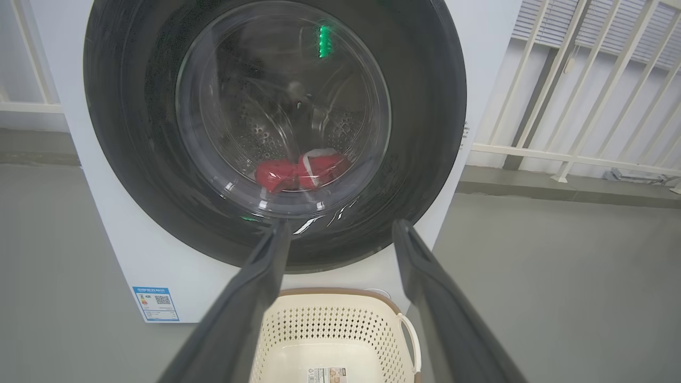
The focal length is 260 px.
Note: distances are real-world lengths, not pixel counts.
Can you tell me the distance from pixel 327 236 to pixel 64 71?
1.395 ft

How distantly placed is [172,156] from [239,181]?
119 mm

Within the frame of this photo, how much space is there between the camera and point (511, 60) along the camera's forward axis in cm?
130.5

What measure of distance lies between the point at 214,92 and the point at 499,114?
1.566 metres

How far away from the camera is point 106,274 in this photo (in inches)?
26.88

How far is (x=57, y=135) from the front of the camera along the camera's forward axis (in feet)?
3.781

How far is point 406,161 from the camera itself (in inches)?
15.35

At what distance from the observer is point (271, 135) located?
47.7 centimetres

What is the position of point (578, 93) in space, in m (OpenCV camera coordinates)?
(1.290, -0.615, 1.346)

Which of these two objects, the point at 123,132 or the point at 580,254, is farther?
the point at 580,254

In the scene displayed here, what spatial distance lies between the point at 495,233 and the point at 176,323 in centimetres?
119.3

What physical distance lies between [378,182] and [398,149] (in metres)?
0.065

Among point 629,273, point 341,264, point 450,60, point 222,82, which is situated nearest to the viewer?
point 450,60

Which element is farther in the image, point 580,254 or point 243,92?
point 580,254

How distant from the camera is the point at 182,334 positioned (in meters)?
0.573

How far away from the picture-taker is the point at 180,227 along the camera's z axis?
405 millimetres

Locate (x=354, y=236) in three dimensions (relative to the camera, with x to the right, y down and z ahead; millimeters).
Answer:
(23, 53, 446)

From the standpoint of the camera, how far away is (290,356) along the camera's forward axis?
0.566m

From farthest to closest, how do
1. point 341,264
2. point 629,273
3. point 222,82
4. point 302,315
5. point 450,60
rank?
point 629,273
point 302,315
point 341,264
point 222,82
point 450,60

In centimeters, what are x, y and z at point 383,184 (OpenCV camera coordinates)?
(6.8, -3.4, 41.8)

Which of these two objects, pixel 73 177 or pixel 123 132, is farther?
pixel 73 177

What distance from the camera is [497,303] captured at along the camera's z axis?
0.776m

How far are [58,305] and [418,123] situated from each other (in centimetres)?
89.5
